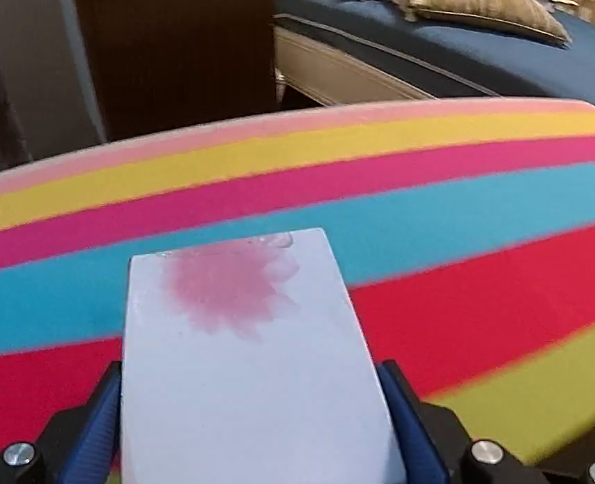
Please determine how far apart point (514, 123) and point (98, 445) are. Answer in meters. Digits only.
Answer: 0.395
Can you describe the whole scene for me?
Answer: A gripper with dark blue pads holds a whitish, flat-faced object with a pink blotch near its top edge. Beneath it is a surface with bold stripes in pink, yellow, magenta, turquoise, red and olive green. Behind that are a dark brown panel and a blue bed or couch with a gold-toned pillow.
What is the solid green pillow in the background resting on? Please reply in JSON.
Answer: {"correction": "The pillow is not green; it looks gold or tan.", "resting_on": "a dark blue cushioned surface, like a bed or couch"}
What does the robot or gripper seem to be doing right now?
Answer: It seems to be holding a pale, box-like object between its jaws over a colorful surface.
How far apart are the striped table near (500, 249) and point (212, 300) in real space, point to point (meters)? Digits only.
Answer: 0.178
